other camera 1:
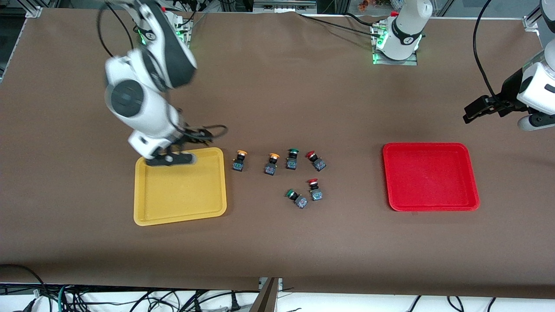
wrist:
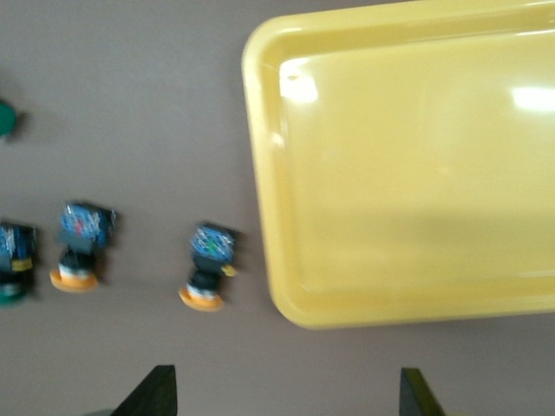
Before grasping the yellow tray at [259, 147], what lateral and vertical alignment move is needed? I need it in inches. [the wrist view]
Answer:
1.4 in left, 4.6 in up
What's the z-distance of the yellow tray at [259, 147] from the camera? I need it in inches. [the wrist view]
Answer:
12.5 in
